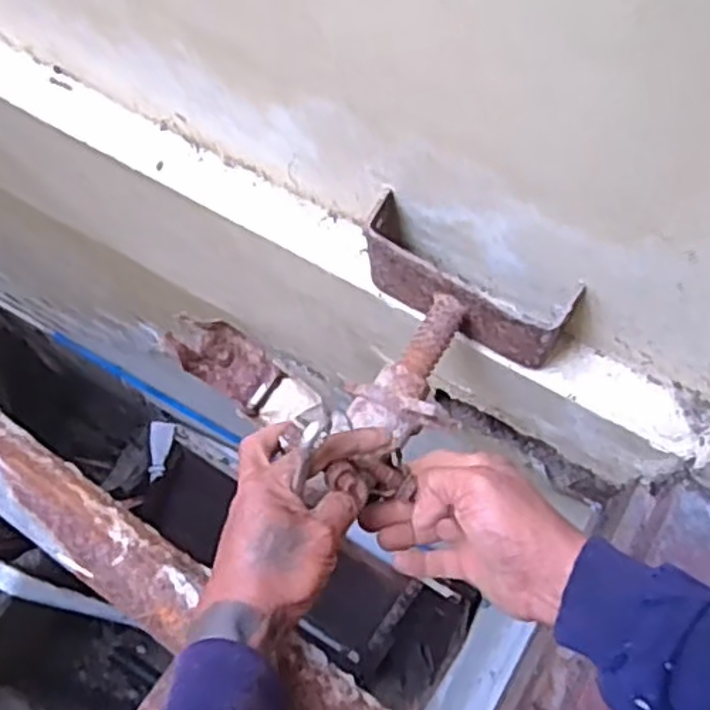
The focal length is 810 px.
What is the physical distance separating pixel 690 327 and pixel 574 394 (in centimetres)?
12.6

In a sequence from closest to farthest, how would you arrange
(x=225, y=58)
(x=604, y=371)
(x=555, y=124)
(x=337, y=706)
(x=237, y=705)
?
(x=237, y=705) → (x=555, y=124) → (x=337, y=706) → (x=225, y=58) → (x=604, y=371)

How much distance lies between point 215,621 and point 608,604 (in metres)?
0.206

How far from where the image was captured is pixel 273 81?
1.836ft

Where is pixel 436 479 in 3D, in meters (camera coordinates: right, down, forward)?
(0.048, 0.073, 0.471)

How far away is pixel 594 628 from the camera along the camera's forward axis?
425 millimetres

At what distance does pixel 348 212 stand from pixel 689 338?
292 mm

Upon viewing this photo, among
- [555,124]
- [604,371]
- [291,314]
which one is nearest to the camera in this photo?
[555,124]

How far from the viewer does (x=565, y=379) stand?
640mm

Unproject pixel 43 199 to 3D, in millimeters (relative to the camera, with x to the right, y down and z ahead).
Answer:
(-388, -195, 1045)

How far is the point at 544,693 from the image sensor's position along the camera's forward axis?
0.656 metres

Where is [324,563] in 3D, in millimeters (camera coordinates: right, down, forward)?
(-16, 117, 456)

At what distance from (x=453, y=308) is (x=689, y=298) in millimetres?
170

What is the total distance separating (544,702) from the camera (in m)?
0.653

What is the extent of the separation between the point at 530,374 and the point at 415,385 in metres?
0.116

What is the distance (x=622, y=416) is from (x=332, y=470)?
0.867 ft

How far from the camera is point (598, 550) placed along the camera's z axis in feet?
1.420

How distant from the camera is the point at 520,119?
0.440 metres

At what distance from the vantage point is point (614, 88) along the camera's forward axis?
375 mm

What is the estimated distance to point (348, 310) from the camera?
2.462ft

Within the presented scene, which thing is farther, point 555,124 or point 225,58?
point 225,58

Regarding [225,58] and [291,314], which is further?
[291,314]
